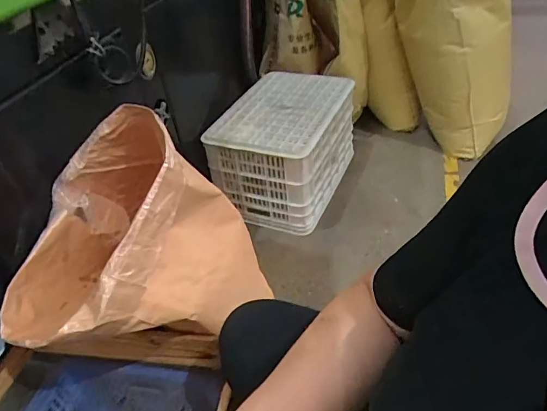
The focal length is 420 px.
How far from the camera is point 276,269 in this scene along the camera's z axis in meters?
1.190

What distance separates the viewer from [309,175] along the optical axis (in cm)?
122.5

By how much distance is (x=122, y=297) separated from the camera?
23.86 inches

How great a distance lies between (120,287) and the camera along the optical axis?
0.602 metres

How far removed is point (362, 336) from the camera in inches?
15.43

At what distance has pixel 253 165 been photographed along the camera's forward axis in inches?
49.11

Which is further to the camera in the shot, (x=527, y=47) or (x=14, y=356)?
(x=527, y=47)

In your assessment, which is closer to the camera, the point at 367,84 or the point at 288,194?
the point at 288,194

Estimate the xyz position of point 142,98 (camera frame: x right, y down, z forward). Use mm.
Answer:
(-288, -235, 924)

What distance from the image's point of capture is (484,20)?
1.294 meters

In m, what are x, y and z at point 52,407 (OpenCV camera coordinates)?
(-0.395, 0.361, 0.753)

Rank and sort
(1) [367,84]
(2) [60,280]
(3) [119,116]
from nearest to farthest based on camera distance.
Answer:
(3) [119,116] < (2) [60,280] < (1) [367,84]

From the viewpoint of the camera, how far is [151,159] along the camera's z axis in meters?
0.811

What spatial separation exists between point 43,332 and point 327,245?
810mm

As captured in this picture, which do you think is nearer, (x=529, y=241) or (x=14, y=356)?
(x=529, y=241)

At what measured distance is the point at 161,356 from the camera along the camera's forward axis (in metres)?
0.756

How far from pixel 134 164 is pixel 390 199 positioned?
2.970 feet

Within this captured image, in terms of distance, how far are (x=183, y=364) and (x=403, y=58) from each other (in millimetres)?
1354

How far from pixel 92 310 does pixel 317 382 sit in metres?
0.372

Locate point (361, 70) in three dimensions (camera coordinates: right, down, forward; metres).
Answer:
(0.333, -0.513, 1.598)

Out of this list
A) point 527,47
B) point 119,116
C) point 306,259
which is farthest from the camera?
point 527,47

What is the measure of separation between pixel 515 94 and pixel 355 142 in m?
0.556

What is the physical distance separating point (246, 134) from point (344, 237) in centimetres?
44.0
